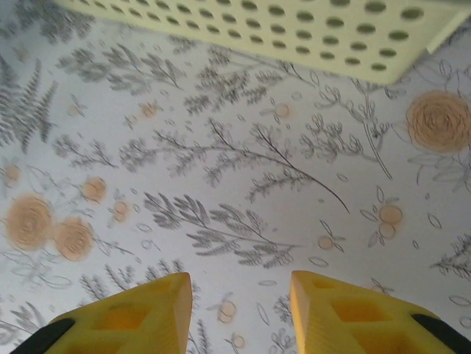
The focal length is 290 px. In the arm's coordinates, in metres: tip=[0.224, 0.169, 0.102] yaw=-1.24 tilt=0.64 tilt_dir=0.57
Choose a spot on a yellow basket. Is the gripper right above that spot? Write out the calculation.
Yellow basket: pixel (365, 40)
Where the gripper would land: (265, 258)
Offset right in the picture ≈ 0.058 m
Offset up in the picture ≈ 0.109 m
Picture right, in the arm's axes = (cos(yaw), sin(yaw)) = (cos(-1.24), sin(-1.24)) = (0.325, -0.946)
Picture up, in the arm's axes = (-sin(yaw), cos(yaw)) = (0.946, 0.325)
Move = offset right × picture right + offset up × picture up = 0.058 × (0.325, -0.946) + 0.109 × (0.946, 0.325) = (0.122, -0.019) m
New position = tip + move = (0.224, 0.169) + (0.122, -0.019) = (0.346, 0.150) m
Distance to move = √(0.122² + (-0.019)²) = 0.123 m
Lined up (within 0.02 m)? 0.123 ≥ 0.02, so no
